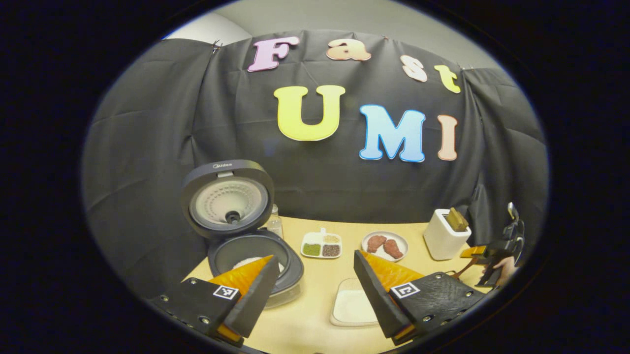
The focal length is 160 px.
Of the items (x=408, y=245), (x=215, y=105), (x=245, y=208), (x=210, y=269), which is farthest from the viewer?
(x=215, y=105)

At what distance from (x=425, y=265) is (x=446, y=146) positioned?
2.480 ft

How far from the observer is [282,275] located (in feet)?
0.97

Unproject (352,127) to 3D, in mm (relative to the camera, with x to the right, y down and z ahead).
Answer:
(184, -305, 720)

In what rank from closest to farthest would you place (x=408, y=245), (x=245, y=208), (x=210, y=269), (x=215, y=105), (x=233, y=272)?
(x=233, y=272)
(x=210, y=269)
(x=245, y=208)
(x=408, y=245)
(x=215, y=105)

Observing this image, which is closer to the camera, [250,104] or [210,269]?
[210,269]

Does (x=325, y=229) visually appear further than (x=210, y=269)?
Yes

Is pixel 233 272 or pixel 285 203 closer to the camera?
pixel 233 272

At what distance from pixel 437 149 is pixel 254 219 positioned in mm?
995

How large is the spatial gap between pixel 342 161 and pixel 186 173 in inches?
34.80

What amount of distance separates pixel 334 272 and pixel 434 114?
3.403ft

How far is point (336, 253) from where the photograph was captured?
567mm

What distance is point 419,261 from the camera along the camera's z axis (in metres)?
0.47

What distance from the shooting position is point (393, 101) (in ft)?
2.14

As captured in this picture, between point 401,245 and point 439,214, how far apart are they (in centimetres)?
23.4

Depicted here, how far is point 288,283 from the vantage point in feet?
0.90

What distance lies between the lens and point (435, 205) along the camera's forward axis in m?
0.79

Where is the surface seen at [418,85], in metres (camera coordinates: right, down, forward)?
(0.600, -0.628, 0.592)

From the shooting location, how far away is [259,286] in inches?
3.35

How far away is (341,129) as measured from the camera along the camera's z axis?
0.73 metres

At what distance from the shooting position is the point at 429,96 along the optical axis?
23.66 inches

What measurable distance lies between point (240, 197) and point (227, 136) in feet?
1.94

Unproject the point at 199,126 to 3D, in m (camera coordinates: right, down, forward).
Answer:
(-0.713, -0.383, 0.719)
